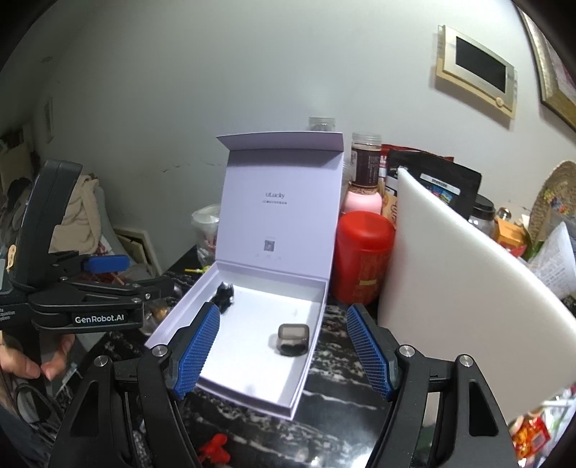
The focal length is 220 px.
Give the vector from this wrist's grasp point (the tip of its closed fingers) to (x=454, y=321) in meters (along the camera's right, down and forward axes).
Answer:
(0.156, 0.033, 0.021)

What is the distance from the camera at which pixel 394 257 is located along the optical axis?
0.31 m

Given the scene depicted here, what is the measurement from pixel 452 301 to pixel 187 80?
0.77 m

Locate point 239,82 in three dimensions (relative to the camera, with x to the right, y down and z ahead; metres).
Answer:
(-0.116, -0.422, 0.450)

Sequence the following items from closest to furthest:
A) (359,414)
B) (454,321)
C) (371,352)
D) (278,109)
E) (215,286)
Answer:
(371,352)
(454,321)
(359,414)
(215,286)
(278,109)

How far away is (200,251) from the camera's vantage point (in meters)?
0.46

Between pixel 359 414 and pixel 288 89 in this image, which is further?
pixel 288 89

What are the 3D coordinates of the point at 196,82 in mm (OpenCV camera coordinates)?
(-255, -472, 476)

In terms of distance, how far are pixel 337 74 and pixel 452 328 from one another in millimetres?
513

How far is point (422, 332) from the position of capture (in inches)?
7.92

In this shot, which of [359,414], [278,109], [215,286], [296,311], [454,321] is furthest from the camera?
[278,109]

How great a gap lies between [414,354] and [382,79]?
0.52 meters

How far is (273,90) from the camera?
0.44 metres

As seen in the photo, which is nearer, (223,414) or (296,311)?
(223,414)

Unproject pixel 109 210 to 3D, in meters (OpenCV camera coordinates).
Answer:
(-0.945, -0.194, 0.921)

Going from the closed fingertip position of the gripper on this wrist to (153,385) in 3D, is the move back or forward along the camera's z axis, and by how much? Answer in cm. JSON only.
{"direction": "back", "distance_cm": 7.3}

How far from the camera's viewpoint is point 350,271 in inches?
13.82

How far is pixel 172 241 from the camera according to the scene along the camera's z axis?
837 mm

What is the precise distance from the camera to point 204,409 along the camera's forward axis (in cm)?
23.0

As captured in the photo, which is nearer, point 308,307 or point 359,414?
point 359,414

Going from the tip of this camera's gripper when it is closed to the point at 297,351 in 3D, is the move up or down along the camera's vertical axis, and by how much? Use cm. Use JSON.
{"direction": "down", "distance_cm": 11.8}

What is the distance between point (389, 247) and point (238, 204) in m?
0.28

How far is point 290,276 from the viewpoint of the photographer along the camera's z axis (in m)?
0.39

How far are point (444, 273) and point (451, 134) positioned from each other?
0.40 metres

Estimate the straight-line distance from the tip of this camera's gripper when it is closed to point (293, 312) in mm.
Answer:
267

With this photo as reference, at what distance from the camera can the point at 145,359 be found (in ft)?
0.22

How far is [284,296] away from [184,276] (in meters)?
0.24
